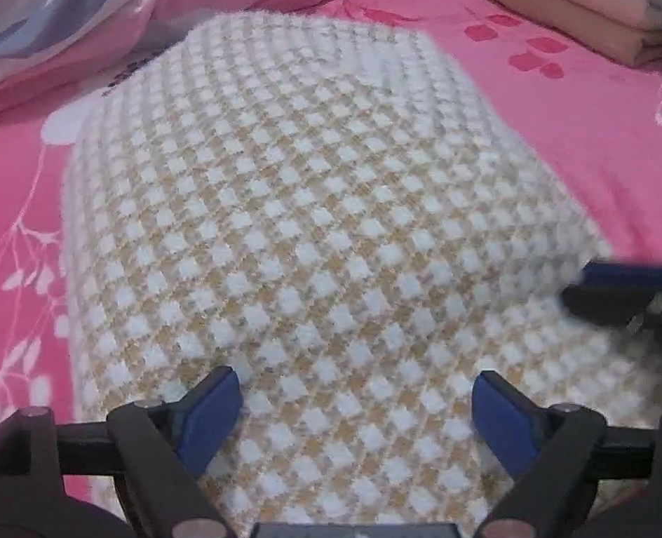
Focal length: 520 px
(1) Is pixel (369, 216) less than 0.076 m out from the lens?
(a) Yes
(b) No
Solution: b
(2) Pixel (386, 222) from pixel (369, 216), distance? Give it in meters.
Solution: 0.006 m
(3) From this vantage point, how far off is pixel (386, 341)?
(a) 0.066 m
(b) 0.103 m
(c) 0.160 m
Solution: c
